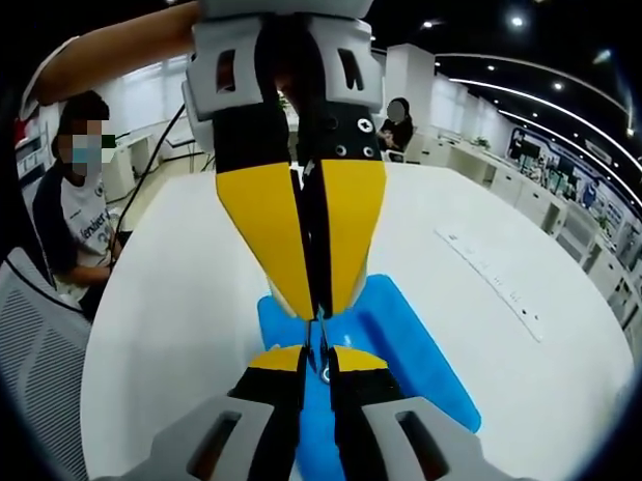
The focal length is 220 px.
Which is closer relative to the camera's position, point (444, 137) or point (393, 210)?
point (393, 210)

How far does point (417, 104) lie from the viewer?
339.1 centimetres

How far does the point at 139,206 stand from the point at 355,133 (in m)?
2.933

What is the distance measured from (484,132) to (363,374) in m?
6.702

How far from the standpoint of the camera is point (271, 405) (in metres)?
0.055

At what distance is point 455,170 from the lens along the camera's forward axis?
8.574 feet

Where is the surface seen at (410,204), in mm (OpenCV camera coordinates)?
(203, -83, 467)

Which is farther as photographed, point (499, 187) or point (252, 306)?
point (499, 187)

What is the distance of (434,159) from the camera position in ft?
9.257

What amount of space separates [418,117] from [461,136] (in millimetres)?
1610

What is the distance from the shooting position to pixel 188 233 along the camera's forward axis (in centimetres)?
31.9

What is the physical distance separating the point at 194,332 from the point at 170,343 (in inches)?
1.21

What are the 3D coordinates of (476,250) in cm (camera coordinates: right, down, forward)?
(29.4, 1.6, 33.9)

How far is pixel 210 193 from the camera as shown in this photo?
1.482ft

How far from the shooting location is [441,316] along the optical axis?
221 mm

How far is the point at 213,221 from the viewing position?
1.164ft
